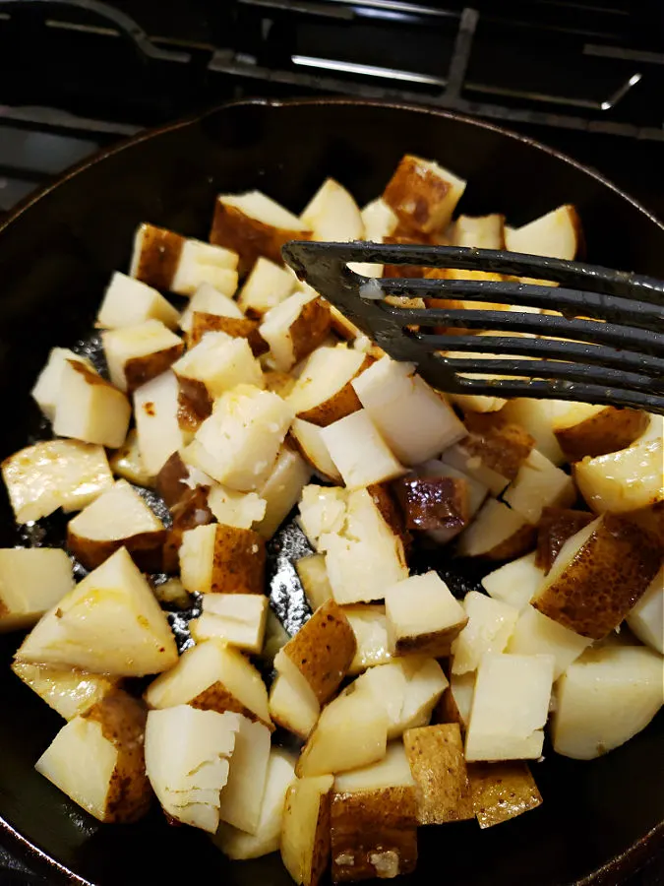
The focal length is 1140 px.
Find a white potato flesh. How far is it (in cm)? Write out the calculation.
Location: (190, 761)
Edge pixels: (188, 705), (193, 826)
Size in pixels = sqrt((193 - 188)^2 + (826 - 705)^2) = 121 px
Real size ≈ 3.7 cm
Depth = focal length * real size / size in pixels = 1140 * 3.7 / 121 = 34.9 cm
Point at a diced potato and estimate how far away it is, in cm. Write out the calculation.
Location: (104, 625)
Edge pixels: (24, 641), (163, 615)
Size in pixels = sqrt((163 - 24)^2 + (641 - 615)^2) = 141 px
Real size ≈ 4.7 cm
Depth = focal length * real size / size in pixels = 1140 * 4.7 / 141 = 38.0 cm
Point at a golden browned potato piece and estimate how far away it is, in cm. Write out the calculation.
Location: (439, 773)
Edge pixels: (430, 727), (448, 820)
Size in pixels = sqrt((448 - 430)^2 + (820 - 727)^2) = 95 px
Real size ≈ 3.0 cm
Depth = focal length * real size / size in pixels = 1140 * 3.0 / 95 = 36.0 cm
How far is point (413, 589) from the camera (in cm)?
37.4
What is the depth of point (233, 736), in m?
0.354
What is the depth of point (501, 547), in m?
0.408
